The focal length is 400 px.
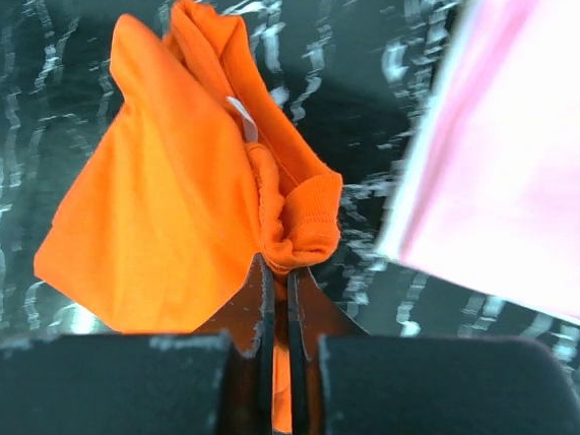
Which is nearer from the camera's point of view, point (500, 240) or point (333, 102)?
point (500, 240)

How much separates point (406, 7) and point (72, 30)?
23.1 cm

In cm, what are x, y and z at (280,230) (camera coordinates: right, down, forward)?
(-0.3, 0.4, 14.2)

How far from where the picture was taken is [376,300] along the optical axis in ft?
1.016

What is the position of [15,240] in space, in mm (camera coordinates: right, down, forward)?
(-204, 17, 291)

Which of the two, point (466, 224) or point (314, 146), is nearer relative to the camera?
point (466, 224)

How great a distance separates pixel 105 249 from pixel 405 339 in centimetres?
26.6

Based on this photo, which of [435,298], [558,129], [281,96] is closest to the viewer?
[558,129]

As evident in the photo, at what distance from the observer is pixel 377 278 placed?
1.007 ft

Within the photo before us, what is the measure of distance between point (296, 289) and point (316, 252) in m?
0.030

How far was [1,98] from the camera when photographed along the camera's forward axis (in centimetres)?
27.3

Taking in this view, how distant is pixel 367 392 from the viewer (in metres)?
0.031

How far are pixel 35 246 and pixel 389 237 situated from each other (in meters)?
0.259

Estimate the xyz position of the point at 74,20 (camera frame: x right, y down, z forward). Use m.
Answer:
(-0.147, -0.135, 0.266)

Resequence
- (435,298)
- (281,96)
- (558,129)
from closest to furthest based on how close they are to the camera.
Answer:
(558,129), (281,96), (435,298)

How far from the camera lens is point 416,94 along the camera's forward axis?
28.4 cm

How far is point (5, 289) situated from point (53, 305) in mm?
37

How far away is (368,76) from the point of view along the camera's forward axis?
0.280 metres

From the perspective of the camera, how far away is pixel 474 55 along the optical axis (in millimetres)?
236

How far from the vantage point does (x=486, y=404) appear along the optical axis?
0.102 feet

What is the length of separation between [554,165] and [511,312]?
130mm

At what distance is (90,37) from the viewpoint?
268 mm

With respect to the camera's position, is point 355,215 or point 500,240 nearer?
point 500,240
